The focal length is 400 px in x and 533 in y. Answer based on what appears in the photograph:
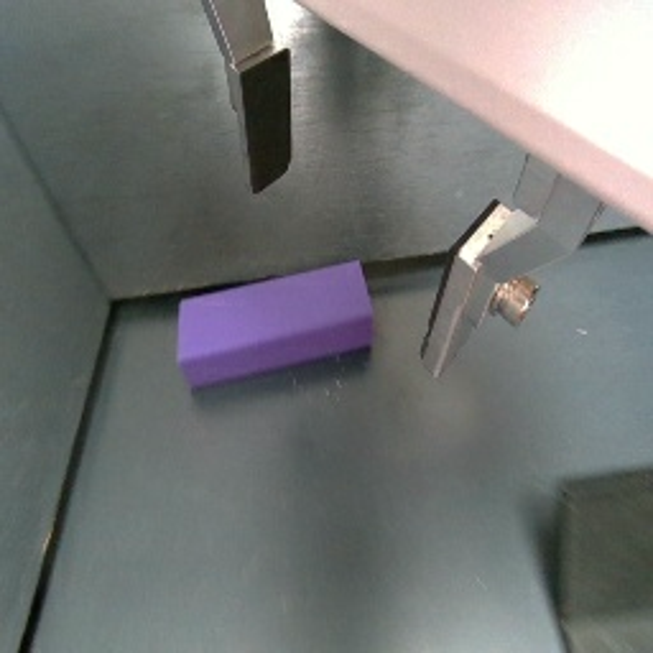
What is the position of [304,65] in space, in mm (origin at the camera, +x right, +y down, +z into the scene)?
(-8, -114, 228)

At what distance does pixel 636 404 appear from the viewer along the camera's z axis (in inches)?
7.57

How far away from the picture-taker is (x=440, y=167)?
0.23 metres

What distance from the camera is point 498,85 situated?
0.202ft

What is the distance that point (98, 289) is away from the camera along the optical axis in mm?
232

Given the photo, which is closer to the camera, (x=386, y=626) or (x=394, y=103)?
(x=386, y=626)

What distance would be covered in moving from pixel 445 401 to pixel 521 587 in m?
0.07

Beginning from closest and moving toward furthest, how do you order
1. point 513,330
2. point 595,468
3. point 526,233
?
point 526,233, point 595,468, point 513,330

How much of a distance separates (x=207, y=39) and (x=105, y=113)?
67 mm

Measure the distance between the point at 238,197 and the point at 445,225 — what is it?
122 mm

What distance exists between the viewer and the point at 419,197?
0.767 feet

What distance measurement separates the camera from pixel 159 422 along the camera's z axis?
0.20m

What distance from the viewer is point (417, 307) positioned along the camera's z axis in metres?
0.23

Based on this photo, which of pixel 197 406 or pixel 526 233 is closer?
pixel 526 233

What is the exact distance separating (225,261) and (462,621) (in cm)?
17.8

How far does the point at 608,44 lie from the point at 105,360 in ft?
0.78

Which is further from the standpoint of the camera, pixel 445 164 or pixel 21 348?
pixel 445 164

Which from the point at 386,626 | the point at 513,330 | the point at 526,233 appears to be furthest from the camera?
the point at 513,330

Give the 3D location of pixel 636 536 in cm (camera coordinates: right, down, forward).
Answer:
(11.2, 5.5, 14.0)

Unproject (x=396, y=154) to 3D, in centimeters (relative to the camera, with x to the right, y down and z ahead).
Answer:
(4.5, -7.6, 23.2)

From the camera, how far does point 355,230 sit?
23.4 centimetres

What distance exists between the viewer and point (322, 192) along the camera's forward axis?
9.15 inches

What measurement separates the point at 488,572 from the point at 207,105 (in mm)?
226
